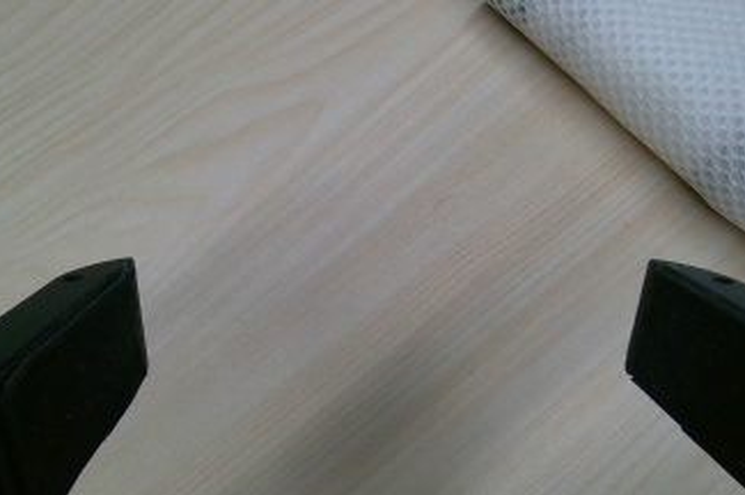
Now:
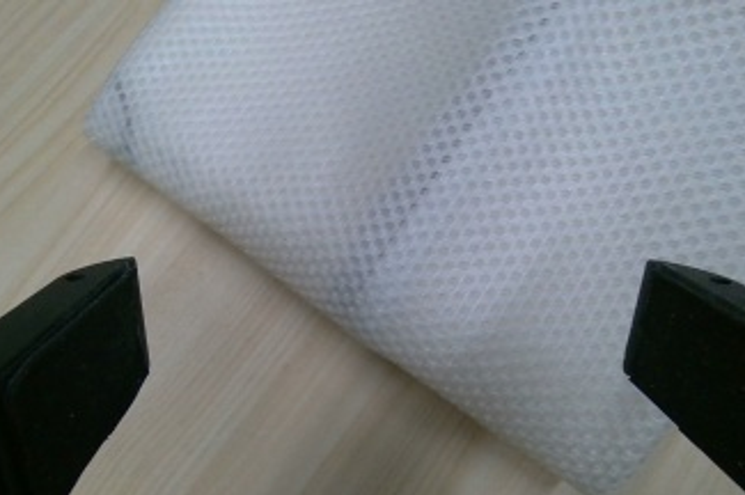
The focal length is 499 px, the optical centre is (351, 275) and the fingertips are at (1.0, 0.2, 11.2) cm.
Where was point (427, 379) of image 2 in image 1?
out of view
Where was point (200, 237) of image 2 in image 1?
[563, 90]
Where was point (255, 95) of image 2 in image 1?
out of view
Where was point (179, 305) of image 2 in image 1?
[531, 149]
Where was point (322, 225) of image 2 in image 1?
[710, 96]
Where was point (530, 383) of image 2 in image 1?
out of view
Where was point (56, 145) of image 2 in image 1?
out of view
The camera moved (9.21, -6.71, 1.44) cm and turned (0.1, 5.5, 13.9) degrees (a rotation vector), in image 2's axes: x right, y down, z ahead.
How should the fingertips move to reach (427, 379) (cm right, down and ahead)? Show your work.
Match in image 1: out of view, so can't triangulate
Depth ≈ 15.2 cm
Right of the camera = (x - centre x) · depth / focal length = (427 - 351) · 15.2 / 499 = 2.3 cm
Down from the camera = (y - centre y) · depth / focal length = (379 - 275) · 15.2 / 499 = 3.2 cm
Offset = (right, down, depth) - fingertips = (2.3, 3.2, 15.2) - (1.0, 0.2, 11.2) = (1.3, 3.0, 4.0) cm
If I closed now, would that point be between the fingertips? no
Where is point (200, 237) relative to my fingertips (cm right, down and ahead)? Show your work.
Match in image 1: (563, 90)
Lens distortion: small
Without the rotation = (563, 90) rotated by (-0.1, -5.5, -13.9) degrees = (461, 58)
Disparity in x = 461 - 200 = 261 px
Pixels from centre = 461 - 351 = 110 px
Depth = (focal length · move right - pixels from centre · move ahead) / disparity = (499 · 9.21 - 110 · 1.44) / 261 = (4595.79 - 158.4) / 261 = 4437.39 / 261 = 17.0 cm
Right of the camera = (x - centre x) · depth / focal length = (200 - 351) · 17.0 / 499 = -5.1 cm
Down from the camera = (y - centre y) · depth / focal length = (237 - 275) · 17.0 / 499 = -1.3 cm
Offset = (right, down, depth) - fingertips = (-5.1, -1.3, 17.0) - (1.0, 0.2, 11.2) = (-6.1, -1.5, 5.8) cm
If I closed now, would that point be between the fingertips? no
